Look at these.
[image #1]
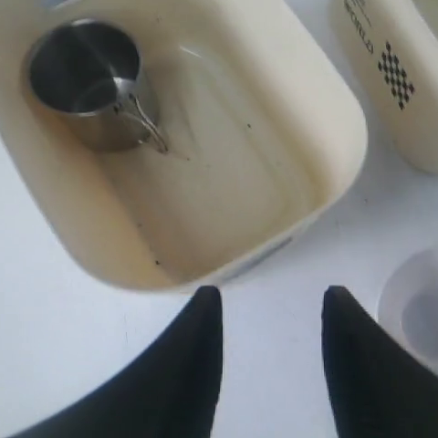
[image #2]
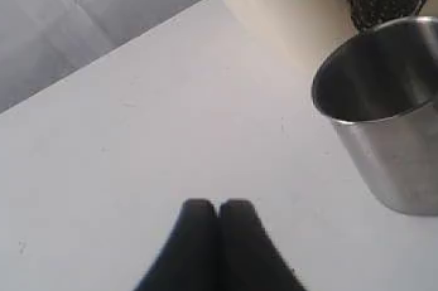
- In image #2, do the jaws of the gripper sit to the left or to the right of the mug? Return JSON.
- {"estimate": "left"}
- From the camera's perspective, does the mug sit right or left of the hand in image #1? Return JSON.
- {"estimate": "left"}
